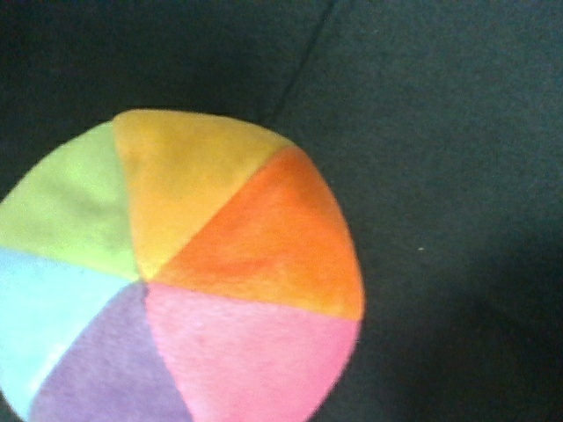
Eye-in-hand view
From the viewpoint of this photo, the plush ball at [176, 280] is 12cm away.
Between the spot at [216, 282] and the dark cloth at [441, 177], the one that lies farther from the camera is the dark cloth at [441, 177].
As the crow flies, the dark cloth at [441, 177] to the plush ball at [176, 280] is 13cm.
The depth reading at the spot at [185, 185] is 13cm.
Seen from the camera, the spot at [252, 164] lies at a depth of 14cm.
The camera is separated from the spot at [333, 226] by 15cm.
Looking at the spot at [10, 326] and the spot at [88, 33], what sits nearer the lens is the spot at [10, 326].
